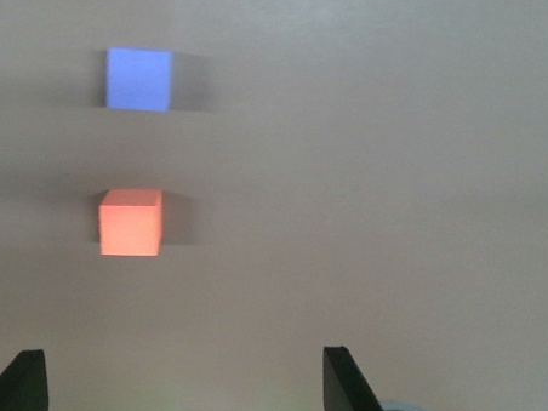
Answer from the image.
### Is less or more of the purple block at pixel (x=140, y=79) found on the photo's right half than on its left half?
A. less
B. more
A

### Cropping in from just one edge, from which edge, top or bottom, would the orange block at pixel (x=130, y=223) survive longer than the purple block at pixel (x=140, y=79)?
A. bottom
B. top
B

